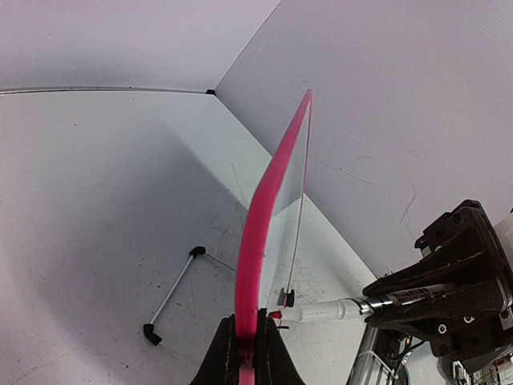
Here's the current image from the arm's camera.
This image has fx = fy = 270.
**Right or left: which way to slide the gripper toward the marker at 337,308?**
Right

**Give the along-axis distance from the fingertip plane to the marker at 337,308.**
0.011 meters

